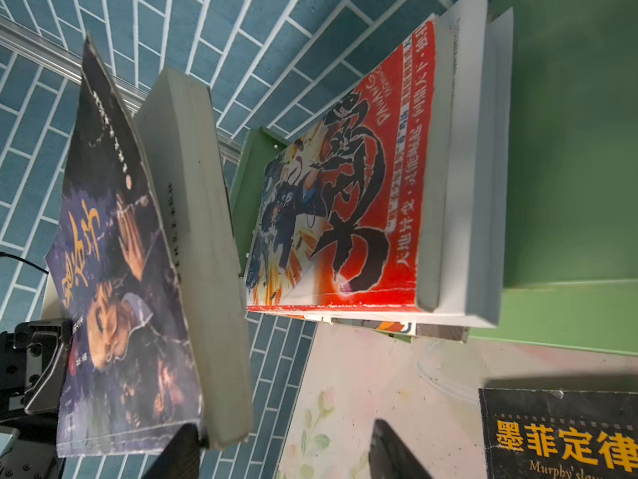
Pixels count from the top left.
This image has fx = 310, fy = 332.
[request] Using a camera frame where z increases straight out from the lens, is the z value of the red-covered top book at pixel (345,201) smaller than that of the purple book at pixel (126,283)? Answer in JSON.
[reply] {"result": "no"}
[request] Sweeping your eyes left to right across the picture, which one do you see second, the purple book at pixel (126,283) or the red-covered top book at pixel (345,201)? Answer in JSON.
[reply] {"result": "the red-covered top book"}
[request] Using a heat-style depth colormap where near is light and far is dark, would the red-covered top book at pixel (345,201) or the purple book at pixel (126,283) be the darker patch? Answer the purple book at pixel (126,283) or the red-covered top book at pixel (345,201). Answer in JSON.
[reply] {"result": "the red-covered top book"}
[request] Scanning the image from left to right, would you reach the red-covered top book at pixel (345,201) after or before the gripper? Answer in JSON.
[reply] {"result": "after"}
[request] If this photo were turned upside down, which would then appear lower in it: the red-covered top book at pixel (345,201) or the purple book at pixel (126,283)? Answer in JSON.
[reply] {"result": "the red-covered top book"}
